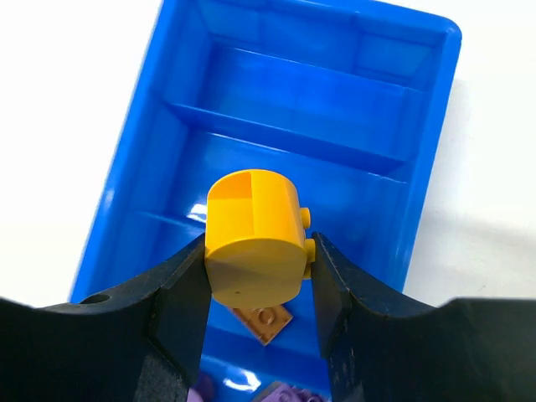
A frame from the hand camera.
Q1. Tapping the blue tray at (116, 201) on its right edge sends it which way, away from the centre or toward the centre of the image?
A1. away from the centre

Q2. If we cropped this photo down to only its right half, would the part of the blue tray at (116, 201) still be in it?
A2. no

